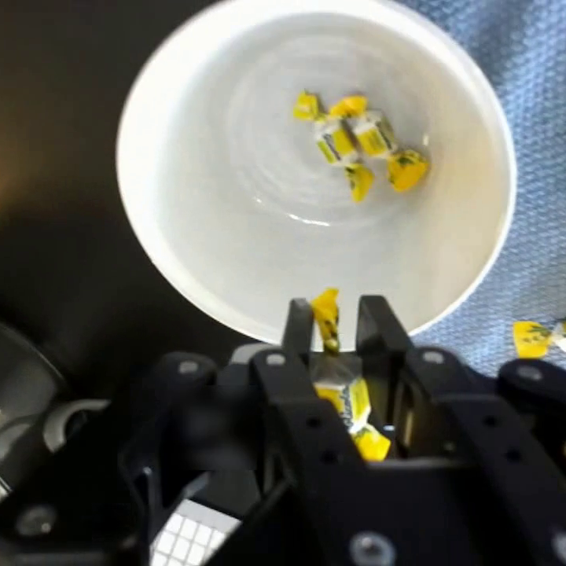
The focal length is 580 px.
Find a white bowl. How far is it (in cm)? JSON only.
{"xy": [230, 259], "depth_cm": 29.6}
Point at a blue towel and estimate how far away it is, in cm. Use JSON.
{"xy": [560, 103], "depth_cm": 25.5}
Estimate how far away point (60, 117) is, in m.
0.34
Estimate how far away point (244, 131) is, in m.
0.29
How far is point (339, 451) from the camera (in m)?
0.09
